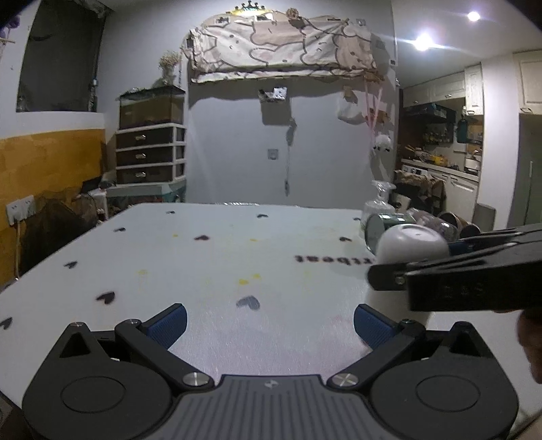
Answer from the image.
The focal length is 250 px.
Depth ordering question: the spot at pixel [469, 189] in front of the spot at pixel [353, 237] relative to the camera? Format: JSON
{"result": false}
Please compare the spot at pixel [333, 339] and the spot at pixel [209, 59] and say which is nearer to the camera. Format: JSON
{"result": "spot at pixel [333, 339]"}
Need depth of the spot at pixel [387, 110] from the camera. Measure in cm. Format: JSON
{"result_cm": 106.9}
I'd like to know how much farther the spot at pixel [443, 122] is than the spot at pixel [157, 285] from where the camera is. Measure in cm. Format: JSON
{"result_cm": 198.2}
